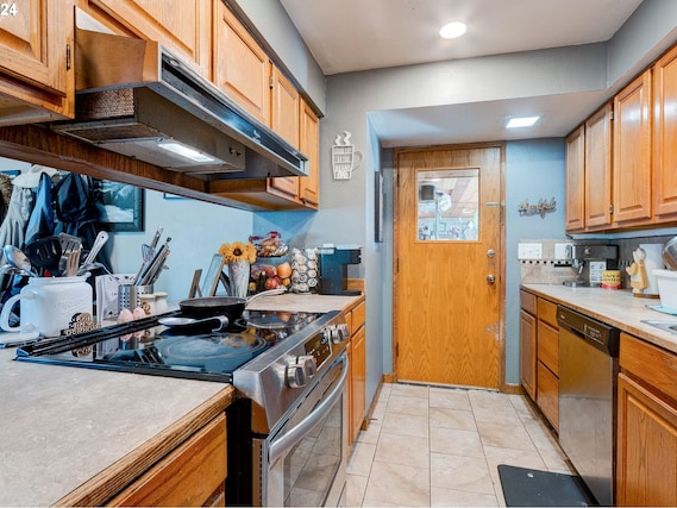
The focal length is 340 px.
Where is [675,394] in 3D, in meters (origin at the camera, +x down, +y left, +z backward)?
(0.43, -1.03, -1.01)

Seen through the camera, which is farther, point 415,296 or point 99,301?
point 415,296

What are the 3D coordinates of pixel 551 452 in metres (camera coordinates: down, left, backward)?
(1.13, -1.22, -1.90)

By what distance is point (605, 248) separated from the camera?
2.54 metres

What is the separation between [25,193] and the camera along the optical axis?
228 centimetres

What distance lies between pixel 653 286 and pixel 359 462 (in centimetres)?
195

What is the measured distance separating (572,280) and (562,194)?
70cm

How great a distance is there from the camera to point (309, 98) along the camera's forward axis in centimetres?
207

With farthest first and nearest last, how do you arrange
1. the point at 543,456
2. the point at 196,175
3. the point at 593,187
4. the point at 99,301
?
the point at 593,187, the point at 543,456, the point at 196,175, the point at 99,301

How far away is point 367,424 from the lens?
2205 millimetres

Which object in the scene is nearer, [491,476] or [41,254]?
[41,254]

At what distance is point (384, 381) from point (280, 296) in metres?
1.51

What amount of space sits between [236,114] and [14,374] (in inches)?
32.0

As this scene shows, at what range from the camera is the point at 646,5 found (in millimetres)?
1565

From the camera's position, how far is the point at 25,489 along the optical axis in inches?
14.8

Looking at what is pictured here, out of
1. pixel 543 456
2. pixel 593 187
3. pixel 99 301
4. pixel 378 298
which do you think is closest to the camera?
pixel 99 301

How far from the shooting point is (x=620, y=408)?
51.2 inches

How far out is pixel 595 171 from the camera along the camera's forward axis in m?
2.20

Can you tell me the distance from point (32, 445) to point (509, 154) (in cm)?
316

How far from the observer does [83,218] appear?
2.33 m

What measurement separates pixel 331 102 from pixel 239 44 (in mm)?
987

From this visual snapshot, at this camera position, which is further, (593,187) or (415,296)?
(415,296)

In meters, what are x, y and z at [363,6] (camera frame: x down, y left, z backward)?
(-1.22, -0.12, -1.66)
